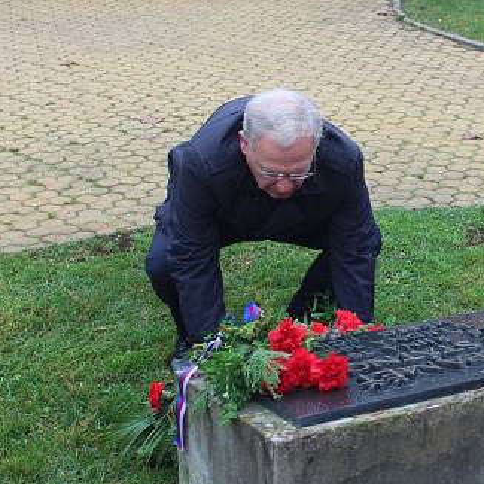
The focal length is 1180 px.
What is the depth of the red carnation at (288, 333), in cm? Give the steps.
Opposite edges: (267, 335), (308, 335)
True span ≈ 10.8 cm
Span in pixels = 308 - 267 = 41 px
Distance = focal length × true span / span in pixels = 1180 × 10.8 / 41 = 310.8 cm
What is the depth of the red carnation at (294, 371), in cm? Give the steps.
Opposite edges: (297, 349), (297, 389)
True span ≈ 10.2 cm
Span in pixels = 389 - 349 = 40 px
Distance = focal length × true span / span in pixels = 1180 × 10.2 / 40 = 300.9 cm
